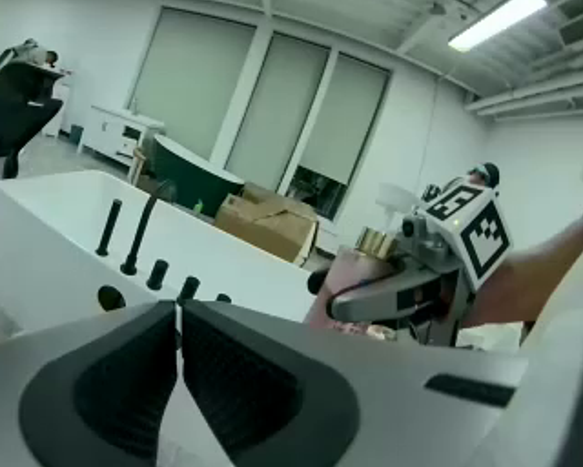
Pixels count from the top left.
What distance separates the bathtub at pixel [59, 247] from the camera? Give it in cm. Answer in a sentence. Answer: The estimated depth of the bathtub at pixel [59, 247] from the camera is 68.7 cm.
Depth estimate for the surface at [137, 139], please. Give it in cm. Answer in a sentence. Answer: The camera is separated from the surface at [137, 139] by 291.6 cm.
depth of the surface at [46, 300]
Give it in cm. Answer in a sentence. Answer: Measured from the camera, the surface at [46, 300] is 75.5 cm away.
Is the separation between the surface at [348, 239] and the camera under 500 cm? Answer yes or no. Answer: yes
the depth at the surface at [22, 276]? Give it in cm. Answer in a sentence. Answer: The camera depth at the surface at [22, 276] is 72.8 cm.
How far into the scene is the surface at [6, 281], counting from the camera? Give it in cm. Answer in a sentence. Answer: The camera depth at the surface at [6, 281] is 74.1 cm.
